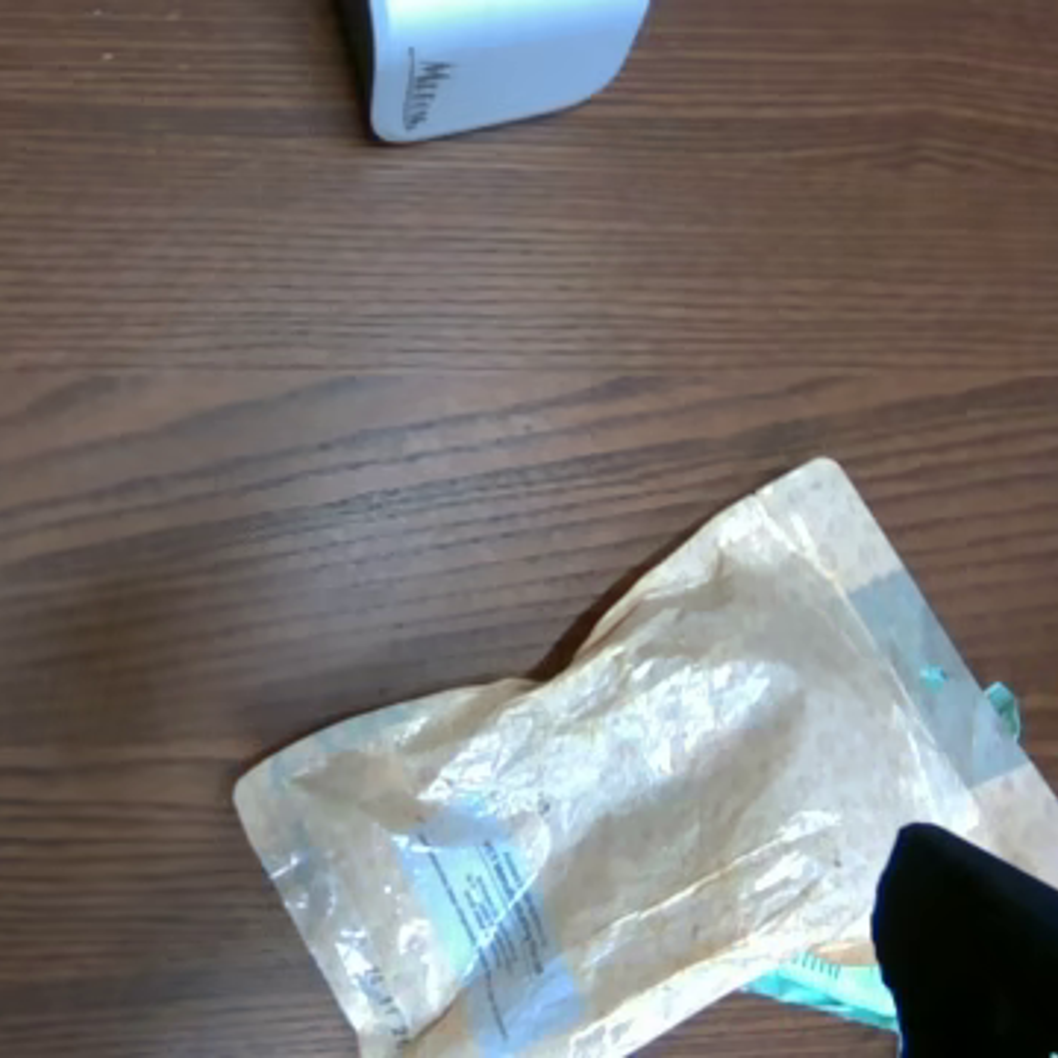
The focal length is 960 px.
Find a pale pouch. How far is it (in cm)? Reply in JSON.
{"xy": [562, 850], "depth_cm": 29.3}
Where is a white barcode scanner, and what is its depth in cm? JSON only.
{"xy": [471, 63], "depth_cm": 29.1}
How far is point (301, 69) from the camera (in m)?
0.324
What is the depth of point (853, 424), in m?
0.347
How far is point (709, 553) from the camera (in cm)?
32.2
